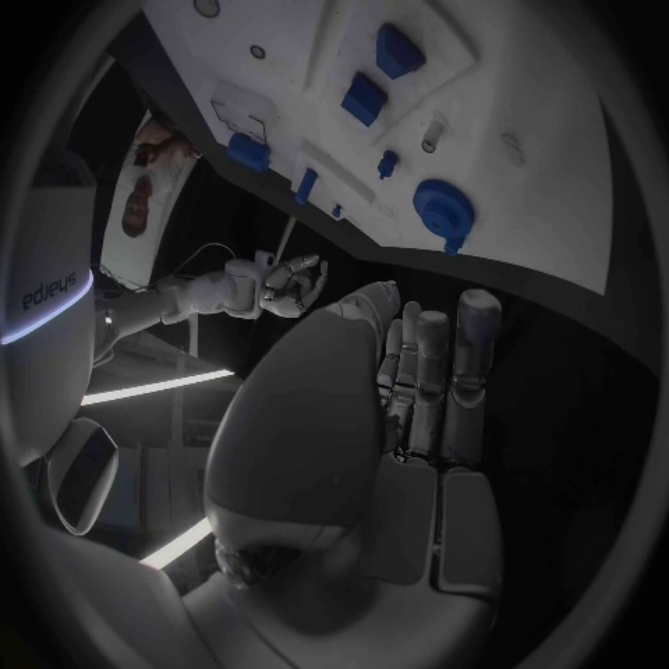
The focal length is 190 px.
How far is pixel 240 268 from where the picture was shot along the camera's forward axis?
0.390 meters

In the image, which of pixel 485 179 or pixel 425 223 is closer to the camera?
pixel 485 179

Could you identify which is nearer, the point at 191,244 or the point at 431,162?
the point at 431,162

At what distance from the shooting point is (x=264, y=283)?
400 mm

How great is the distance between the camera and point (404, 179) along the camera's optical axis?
15.8 centimetres

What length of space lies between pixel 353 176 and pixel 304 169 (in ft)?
0.225

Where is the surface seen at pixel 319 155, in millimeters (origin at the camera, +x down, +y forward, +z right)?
(-170, 183, -21)

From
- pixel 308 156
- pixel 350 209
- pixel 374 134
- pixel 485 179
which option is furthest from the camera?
pixel 350 209

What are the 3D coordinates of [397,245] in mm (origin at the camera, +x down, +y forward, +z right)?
(-144, 352, 120)

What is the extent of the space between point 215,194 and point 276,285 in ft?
4.026

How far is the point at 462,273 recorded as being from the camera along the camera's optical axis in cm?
29.0

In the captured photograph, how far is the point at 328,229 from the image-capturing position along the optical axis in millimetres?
554

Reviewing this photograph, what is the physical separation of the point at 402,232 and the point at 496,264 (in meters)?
0.151

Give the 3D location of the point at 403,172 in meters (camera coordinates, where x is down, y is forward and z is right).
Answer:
(-0.126, 0.150, 0.063)

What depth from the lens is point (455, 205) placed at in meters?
0.130

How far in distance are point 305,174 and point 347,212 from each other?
0.330ft

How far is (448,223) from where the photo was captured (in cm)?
14.5

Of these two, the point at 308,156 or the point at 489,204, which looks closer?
the point at 489,204

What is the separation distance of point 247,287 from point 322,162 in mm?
298

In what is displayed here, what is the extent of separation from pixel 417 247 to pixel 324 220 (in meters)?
0.301

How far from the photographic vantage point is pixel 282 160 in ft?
0.794

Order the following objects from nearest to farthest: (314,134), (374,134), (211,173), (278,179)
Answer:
1. (374,134)
2. (314,134)
3. (278,179)
4. (211,173)

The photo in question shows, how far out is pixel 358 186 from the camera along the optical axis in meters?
0.209
